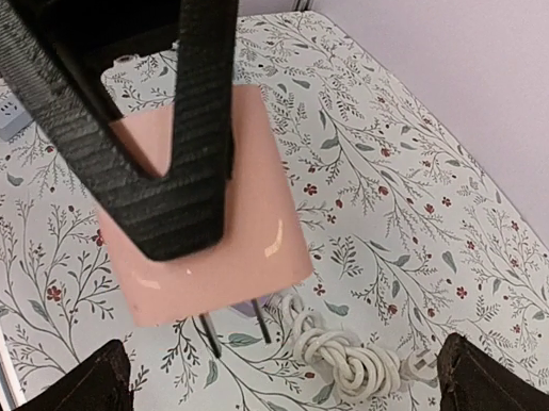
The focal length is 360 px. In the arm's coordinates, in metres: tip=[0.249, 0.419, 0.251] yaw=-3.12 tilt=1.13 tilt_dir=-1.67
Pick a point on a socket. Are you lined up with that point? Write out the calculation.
Socket: at (9, 118)
Spot straight below the gripper: (218, 404)
Gap right in the picture ≈ -0.295 m
Gap up in the picture ≈ 0.269 m
Picture right, in the arm's axes = (cos(yaw), sin(yaw)) = (cos(-3.12), sin(-3.12)) = (-1.000, -0.022)
Picture up, in the arm's axes = (-sin(yaw), cos(yaw)) = (0.022, -1.000)
Move = gap right × picture right + gap up × picture up = -0.295 × (-1.000, -0.022) + 0.269 × (0.022, -1.000) = (0.301, -0.263) m
Target = tip + move = (0.249, 0.419) + (0.301, -0.263) = (0.550, 0.156) m
Distance to move = √(0.301² + (-0.263)²) = 0.400 m
Lined up (within 0.02 m)? 0.400 ≥ 0.02, so no
